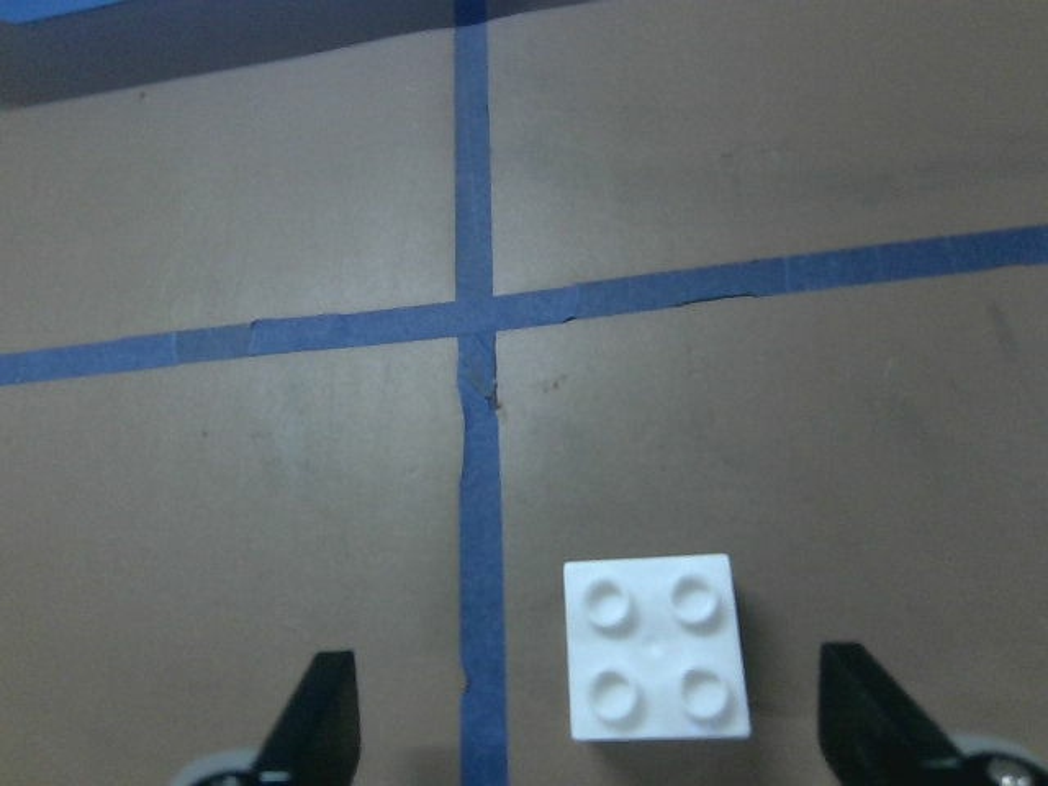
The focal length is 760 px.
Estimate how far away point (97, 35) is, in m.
0.259
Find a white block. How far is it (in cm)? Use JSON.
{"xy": [657, 672], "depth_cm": 13.8}
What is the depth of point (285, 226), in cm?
21.6
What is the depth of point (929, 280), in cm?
17.5
